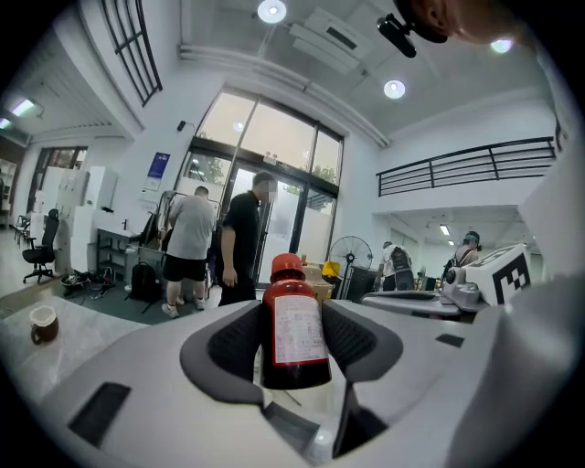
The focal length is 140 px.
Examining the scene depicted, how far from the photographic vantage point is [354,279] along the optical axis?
285.9 cm

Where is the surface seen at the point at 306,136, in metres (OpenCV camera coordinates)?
(0.402, -2.484, 3.094)

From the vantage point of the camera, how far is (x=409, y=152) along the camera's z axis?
2752 mm

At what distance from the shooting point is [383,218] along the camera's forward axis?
386.7cm

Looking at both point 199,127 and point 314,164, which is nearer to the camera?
point 199,127

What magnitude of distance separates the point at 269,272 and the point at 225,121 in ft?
11.22

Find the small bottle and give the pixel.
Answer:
[295,330]

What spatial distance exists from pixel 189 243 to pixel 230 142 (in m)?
2.27

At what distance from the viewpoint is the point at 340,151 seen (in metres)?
3.50

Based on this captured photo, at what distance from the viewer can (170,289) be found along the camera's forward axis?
119.9 cm

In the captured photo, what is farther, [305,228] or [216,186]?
[305,228]

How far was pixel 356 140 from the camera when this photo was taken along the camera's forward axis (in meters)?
3.35

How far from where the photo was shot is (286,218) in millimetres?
2939

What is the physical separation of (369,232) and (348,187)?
1401 mm

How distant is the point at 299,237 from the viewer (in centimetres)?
302.4

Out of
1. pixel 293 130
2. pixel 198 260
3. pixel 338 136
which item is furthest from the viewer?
pixel 338 136

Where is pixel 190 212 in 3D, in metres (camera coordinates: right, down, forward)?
(-1.100, -0.237, 1.322)

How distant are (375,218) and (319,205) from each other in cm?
183.3
